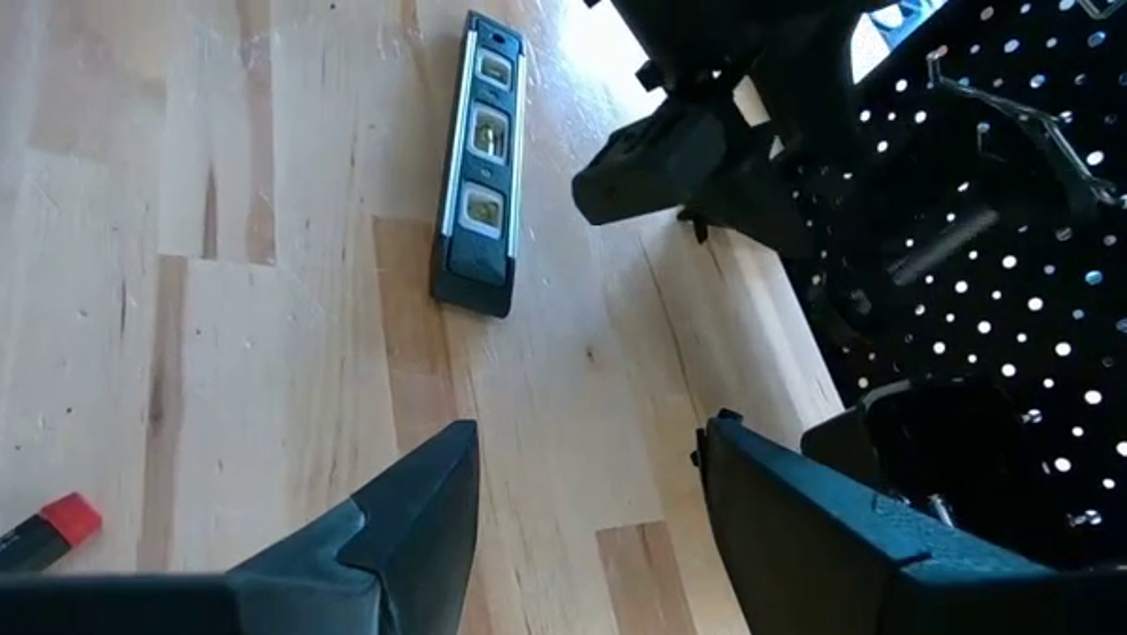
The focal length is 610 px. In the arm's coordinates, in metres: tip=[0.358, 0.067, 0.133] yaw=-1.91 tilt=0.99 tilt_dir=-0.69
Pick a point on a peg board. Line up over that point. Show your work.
Peg board: pixel (1017, 318)
Spot straight below the gripper: (377, 576)
Gap right in the picture ≈ 0.281 m
Gap up in the picture ≈ 0.131 m
Picture right, in the arm's axes = (cos(yaw), sin(yaw)) = (cos(-1.91), sin(-1.91)) = (-0.333, -0.943)
Picture up, in the arm's axes = (-sin(yaw), cos(yaw)) = (0.943, -0.333)
Move = gap right × picture right + gap up × picture up = 0.281 × (-0.333, -0.943) + 0.131 × (0.943, -0.333) = (0.030, -0.309) m
Target = tip + move = (0.358, 0.067) + (0.030, -0.309) = (0.388, -0.242) m
Length of the move = √(0.030² + (-0.309)²) = 0.310 m
Lined up already (within 0.02 m)? 0.310 ≥ 0.02, so no
